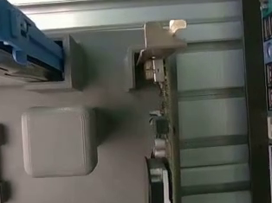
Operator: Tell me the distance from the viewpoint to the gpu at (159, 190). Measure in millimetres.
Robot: 202 mm
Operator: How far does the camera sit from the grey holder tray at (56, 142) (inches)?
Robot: 5 in
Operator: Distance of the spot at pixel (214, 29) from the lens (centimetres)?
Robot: 28 cm
